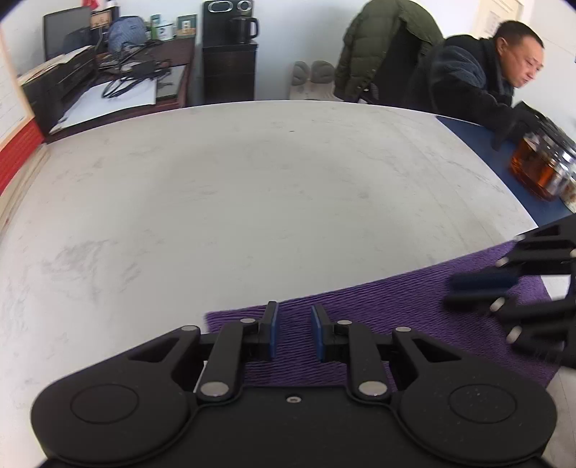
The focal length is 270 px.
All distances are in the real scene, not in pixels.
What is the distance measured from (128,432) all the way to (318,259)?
0.178 meters

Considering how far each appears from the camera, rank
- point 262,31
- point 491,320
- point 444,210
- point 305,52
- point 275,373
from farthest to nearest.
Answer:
point 305,52 > point 262,31 > point 444,210 > point 491,320 > point 275,373

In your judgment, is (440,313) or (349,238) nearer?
(440,313)

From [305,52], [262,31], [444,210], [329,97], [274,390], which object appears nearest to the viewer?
[274,390]

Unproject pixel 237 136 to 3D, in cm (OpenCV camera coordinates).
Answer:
(-7.0, -13.7, 30.6)

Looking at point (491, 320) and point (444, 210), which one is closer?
point (491, 320)

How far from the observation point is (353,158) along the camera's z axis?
29.9 cm

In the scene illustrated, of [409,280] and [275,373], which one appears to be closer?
[275,373]

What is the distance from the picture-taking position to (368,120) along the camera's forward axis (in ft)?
1.246

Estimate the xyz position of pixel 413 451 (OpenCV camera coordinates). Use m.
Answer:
(0.024, 0.041, 0.038)

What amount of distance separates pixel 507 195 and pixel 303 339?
387 millimetres

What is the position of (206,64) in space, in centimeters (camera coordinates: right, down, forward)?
(-47.8, -99.6, 115.5)

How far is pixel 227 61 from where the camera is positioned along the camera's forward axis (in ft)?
3.868

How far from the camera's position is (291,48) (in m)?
1.406

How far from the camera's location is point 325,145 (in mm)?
311

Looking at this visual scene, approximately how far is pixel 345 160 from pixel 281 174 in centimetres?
8.3

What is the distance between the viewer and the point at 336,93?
1205mm

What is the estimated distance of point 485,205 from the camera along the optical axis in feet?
0.935

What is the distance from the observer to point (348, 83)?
1069 millimetres

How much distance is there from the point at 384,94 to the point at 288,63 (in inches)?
30.07

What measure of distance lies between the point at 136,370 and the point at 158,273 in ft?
0.441

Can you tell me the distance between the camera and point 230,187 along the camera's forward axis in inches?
9.67
